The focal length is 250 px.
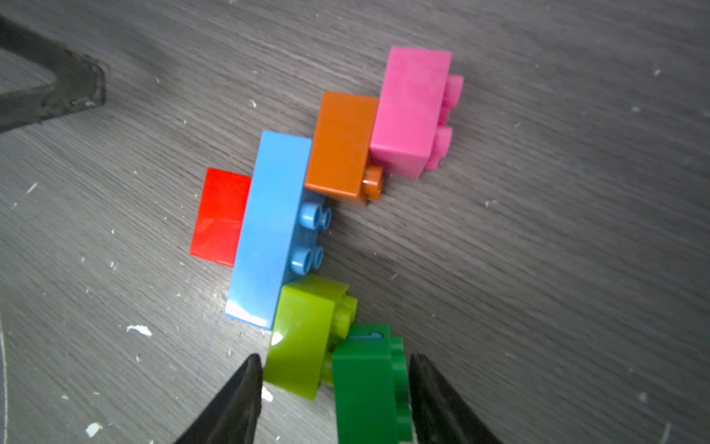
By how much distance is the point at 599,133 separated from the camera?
92 millimetres

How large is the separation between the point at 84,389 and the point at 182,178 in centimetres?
12.4

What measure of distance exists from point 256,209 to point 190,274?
0.228 ft

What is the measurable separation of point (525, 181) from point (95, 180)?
0.217 metres

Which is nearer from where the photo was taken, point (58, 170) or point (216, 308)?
point (216, 308)

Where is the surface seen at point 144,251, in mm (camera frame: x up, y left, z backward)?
(-14, 107, -133)

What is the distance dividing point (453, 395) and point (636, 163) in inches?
4.00

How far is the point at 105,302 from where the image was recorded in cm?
13.7

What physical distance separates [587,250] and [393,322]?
76mm

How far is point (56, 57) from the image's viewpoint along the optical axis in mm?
96

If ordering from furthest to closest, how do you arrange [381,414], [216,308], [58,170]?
[58,170]
[216,308]
[381,414]

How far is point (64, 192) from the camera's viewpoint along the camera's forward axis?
146mm

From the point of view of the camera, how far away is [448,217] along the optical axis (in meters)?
0.102

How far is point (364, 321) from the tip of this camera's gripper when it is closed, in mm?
19

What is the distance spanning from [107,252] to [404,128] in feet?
0.549

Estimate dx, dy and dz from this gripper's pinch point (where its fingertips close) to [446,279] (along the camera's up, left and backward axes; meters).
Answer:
(0.030, -0.041, -0.006)

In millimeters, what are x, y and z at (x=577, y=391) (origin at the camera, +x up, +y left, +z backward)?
(-57, -85, -91)

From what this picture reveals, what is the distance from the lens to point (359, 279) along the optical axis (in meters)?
0.109

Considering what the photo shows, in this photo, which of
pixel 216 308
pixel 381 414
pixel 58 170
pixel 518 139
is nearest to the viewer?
pixel 381 414

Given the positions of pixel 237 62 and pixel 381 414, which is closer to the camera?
pixel 381 414

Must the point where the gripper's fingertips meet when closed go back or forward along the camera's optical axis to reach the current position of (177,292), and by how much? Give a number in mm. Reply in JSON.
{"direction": "forward", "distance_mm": 32}

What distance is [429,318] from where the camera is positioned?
0.102 metres

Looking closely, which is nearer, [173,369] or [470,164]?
[470,164]

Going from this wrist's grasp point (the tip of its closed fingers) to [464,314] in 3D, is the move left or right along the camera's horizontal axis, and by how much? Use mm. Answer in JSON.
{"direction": "right", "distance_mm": 47}

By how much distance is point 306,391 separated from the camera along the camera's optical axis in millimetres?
79

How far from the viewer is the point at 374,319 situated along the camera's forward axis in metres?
0.107

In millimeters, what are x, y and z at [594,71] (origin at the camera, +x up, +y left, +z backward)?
(53, -94, -93)
